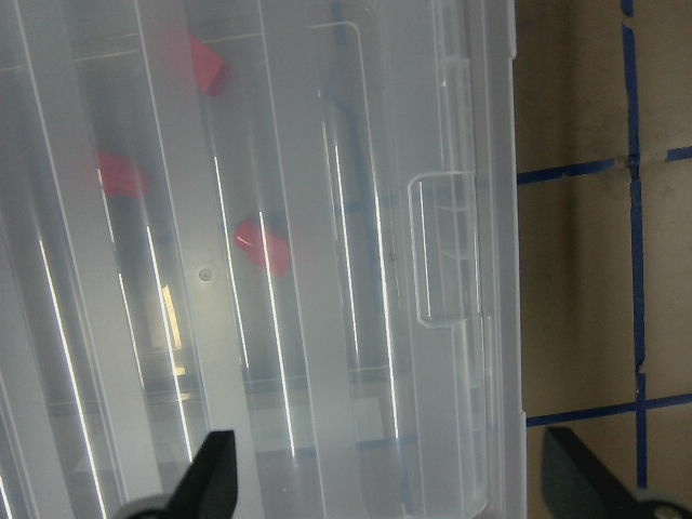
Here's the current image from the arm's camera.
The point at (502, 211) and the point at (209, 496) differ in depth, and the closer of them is the point at (209, 496).
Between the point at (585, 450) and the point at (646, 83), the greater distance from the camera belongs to the point at (646, 83).
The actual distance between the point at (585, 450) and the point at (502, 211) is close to 156 mm.
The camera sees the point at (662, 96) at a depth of 430 mm.
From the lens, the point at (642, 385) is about 488 mm away.
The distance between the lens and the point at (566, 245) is 458 mm.
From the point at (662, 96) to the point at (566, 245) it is 150 mm.
